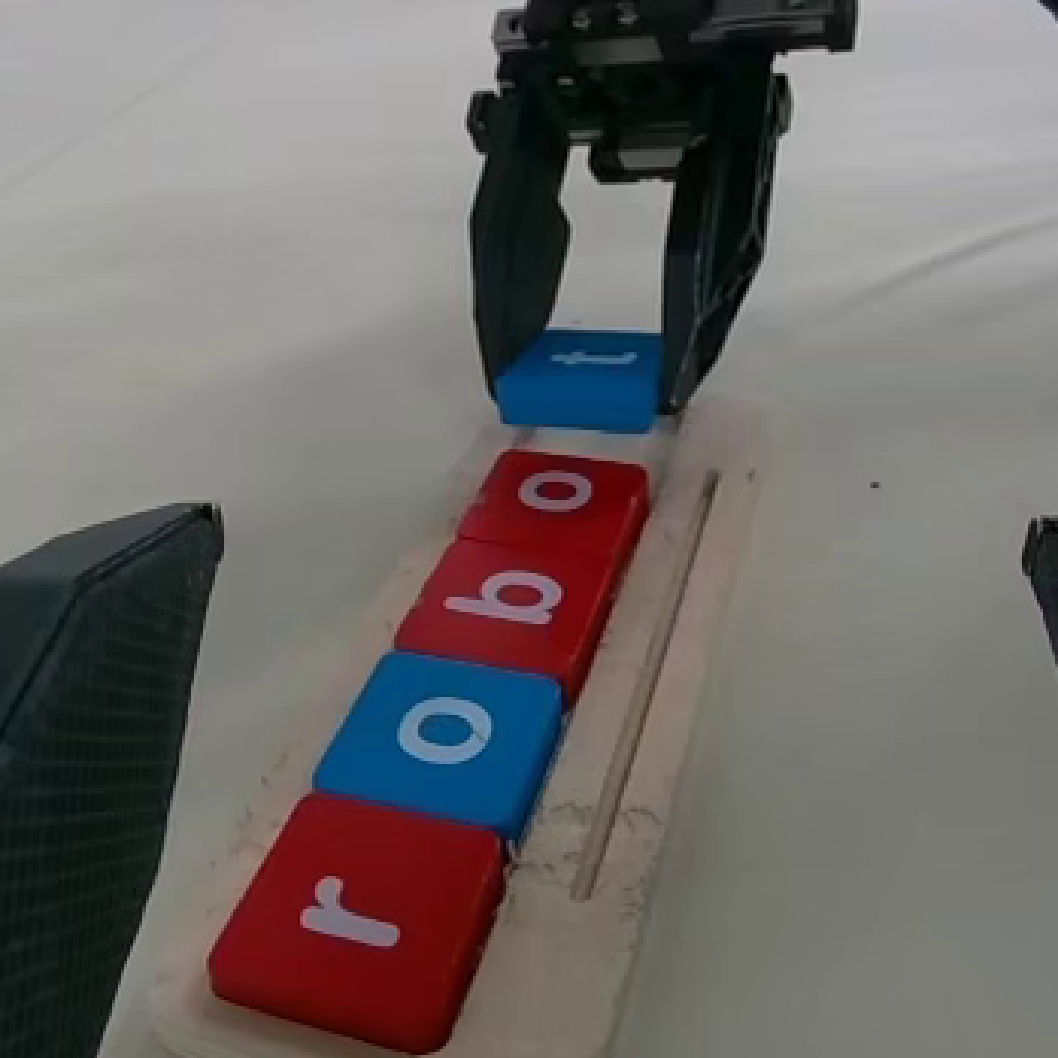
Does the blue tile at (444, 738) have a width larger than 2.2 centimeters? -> Yep
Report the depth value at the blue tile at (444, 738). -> 18.3 centimeters
